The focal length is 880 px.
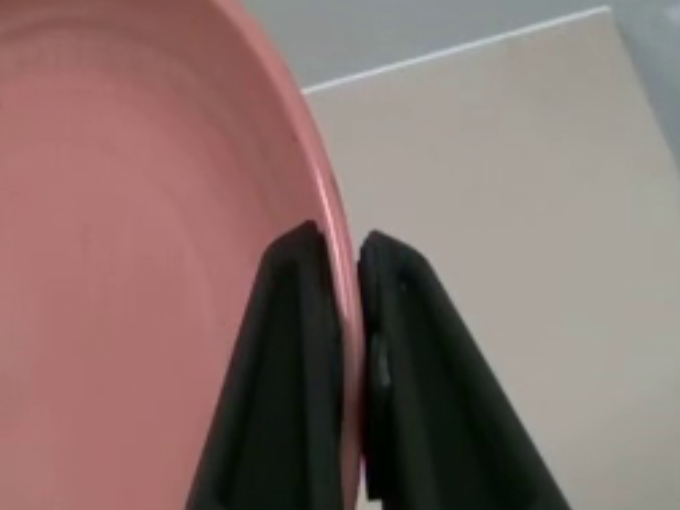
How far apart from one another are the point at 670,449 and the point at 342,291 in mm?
287

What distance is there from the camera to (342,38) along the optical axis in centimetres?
69.1

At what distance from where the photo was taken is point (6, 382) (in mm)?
163

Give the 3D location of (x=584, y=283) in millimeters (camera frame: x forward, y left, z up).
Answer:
(438, -119, -15)

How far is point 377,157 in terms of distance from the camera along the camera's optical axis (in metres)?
0.591

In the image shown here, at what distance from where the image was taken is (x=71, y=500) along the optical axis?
0.151m

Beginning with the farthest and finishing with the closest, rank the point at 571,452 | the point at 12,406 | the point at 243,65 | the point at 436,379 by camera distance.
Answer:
the point at 571,452 → the point at 12,406 → the point at 243,65 → the point at 436,379

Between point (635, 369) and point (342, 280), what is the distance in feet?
1.025

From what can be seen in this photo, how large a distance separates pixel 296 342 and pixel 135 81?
0.247 feet

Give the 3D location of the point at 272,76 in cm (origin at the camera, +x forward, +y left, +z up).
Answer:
(11.9, 1.0, 2.4)

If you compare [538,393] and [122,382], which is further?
[538,393]

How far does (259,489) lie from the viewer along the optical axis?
8.0 centimetres

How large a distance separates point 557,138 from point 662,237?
116 millimetres

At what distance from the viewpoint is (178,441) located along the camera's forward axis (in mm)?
142

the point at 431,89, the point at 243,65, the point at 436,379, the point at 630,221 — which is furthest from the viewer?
the point at 431,89

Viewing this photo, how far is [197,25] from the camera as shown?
0.139 m

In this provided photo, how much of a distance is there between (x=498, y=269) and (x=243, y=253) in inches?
13.40

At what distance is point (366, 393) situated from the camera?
10.0 cm

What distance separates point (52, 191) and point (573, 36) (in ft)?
1.735

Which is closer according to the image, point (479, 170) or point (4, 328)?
point (4, 328)

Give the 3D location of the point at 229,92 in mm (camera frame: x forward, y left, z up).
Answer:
(139, 18, 26)

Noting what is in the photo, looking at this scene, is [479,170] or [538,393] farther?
[479,170]

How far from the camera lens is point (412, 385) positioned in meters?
0.092
